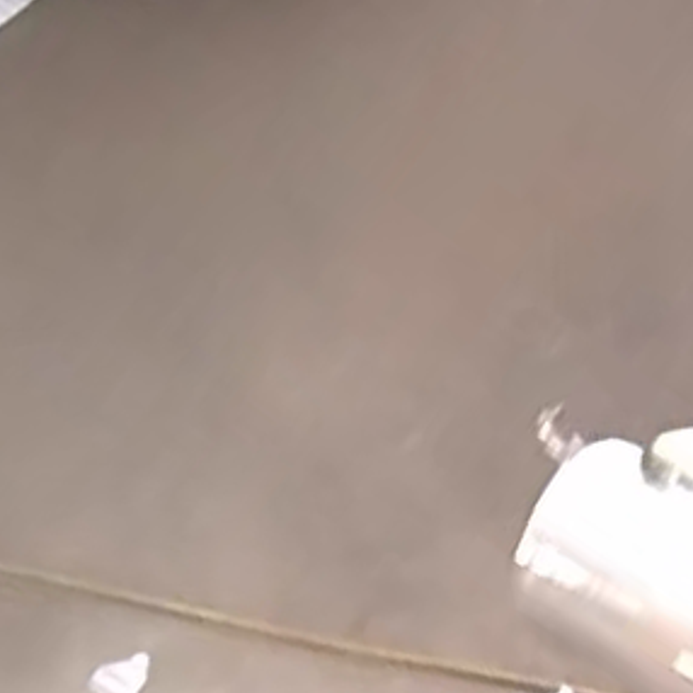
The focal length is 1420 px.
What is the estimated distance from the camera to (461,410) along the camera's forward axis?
1327mm

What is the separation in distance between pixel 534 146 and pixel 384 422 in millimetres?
318

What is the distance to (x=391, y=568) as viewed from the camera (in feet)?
4.388

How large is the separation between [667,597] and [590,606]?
0.092ft

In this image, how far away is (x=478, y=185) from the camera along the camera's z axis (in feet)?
4.496

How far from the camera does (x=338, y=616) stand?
133.2 centimetres

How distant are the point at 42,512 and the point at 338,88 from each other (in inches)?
19.29

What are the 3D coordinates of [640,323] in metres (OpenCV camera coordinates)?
(0.279, -0.021, 1.335)

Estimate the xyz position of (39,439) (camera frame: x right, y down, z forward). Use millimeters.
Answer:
(-283, 84, 1365)

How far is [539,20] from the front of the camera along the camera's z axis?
145.5 centimetres

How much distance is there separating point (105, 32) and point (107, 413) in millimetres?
407

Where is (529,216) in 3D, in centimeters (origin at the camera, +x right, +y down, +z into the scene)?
(17.6, -12.5, 136.0)

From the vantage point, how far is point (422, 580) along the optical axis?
52.54 inches

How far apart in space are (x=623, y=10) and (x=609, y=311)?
36.3cm

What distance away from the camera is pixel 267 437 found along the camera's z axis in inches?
52.88

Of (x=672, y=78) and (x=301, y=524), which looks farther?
(x=672, y=78)

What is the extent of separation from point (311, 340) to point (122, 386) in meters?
0.183

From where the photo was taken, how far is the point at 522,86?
143.1 centimetres

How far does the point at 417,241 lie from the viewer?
1.341 metres

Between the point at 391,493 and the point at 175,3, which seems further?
the point at 175,3

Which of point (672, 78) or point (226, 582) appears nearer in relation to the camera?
point (226, 582)
